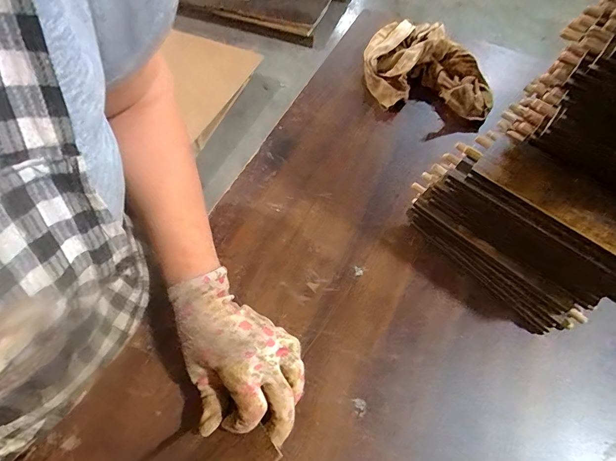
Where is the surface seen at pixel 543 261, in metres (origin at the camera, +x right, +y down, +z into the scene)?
(0.217, 0.028, 0.334)

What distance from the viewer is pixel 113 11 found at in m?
0.219

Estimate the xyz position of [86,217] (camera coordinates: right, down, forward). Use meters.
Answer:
(-0.122, -0.007, 0.199)

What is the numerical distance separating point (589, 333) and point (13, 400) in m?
0.510

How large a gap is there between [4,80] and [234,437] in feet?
0.972

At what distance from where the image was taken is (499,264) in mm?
370

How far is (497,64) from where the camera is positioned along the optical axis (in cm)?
65.6

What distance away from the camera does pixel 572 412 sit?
33.8 centimetres

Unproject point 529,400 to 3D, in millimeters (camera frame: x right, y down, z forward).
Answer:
(211, 162, 345)

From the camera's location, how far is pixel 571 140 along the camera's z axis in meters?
0.318

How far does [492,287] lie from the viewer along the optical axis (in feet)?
1.269

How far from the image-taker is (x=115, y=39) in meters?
0.235

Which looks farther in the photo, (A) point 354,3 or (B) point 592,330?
(A) point 354,3

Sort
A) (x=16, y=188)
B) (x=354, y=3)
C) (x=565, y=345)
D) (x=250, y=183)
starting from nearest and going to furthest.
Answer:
(x=16, y=188)
(x=565, y=345)
(x=250, y=183)
(x=354, y=3)

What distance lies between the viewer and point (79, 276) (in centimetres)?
21.1

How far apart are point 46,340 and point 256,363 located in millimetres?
153

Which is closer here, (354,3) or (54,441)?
(54,441)

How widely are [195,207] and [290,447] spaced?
0.236 metres

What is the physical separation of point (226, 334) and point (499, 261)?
277 millimetres

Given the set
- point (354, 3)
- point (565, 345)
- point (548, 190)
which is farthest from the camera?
point (354, 3)

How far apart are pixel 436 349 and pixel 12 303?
1.141 ft

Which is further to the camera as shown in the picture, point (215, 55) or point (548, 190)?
point (215, 55)

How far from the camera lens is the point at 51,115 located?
0.164 metres
